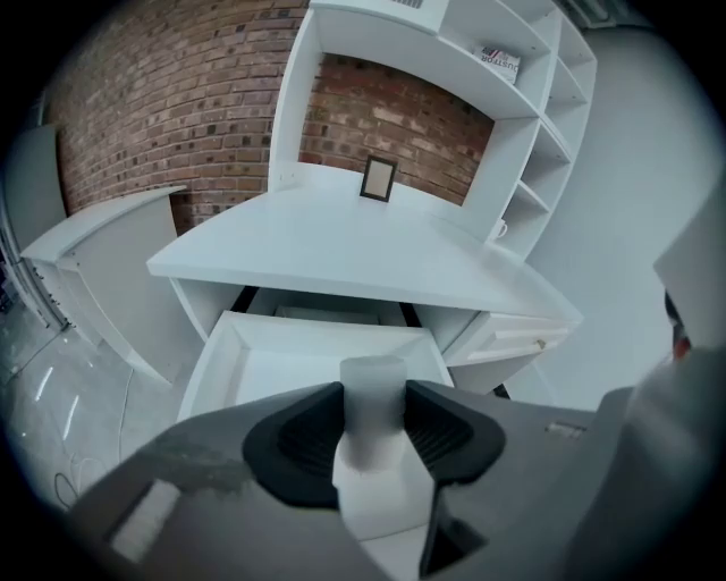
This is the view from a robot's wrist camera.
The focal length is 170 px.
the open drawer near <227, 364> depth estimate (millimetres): 188
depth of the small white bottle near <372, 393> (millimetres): 84
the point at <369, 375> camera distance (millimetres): 84
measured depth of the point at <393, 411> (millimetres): 88
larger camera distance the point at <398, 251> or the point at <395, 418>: point at <398, 251>
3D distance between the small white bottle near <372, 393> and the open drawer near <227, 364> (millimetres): 225
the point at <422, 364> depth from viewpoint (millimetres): 252
